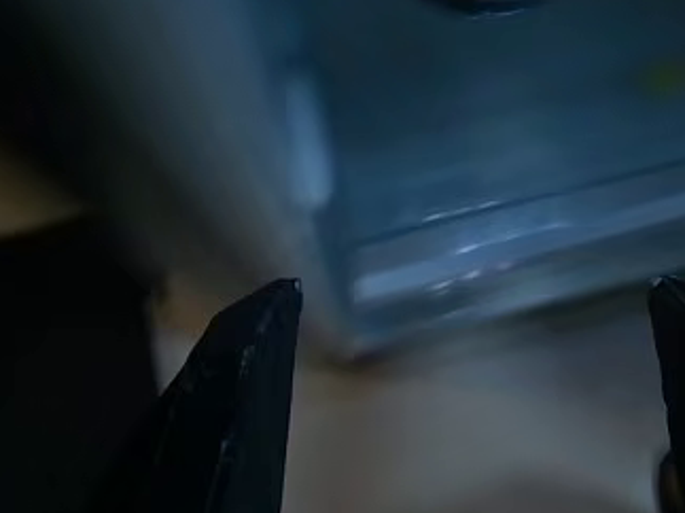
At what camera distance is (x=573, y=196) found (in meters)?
0.50

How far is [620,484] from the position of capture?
69.1cm

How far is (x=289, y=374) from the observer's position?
10.5 centimetres

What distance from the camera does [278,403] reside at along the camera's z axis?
9.8 cm

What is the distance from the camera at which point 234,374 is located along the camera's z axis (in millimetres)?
88

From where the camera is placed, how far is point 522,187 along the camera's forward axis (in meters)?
0.50

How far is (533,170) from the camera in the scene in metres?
0.50
